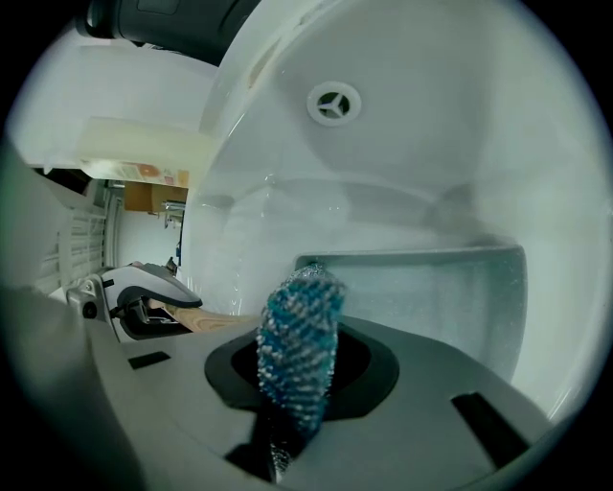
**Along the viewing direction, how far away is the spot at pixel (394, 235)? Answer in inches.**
4.7 in

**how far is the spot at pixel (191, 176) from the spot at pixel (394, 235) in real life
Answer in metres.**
0.274 m

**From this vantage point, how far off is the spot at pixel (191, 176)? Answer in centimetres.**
17.2 cm

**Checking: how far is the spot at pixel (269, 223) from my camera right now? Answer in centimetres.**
15.3 cm

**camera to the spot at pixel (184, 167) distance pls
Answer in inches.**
6.2 in

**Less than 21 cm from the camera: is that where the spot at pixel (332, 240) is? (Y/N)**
Y

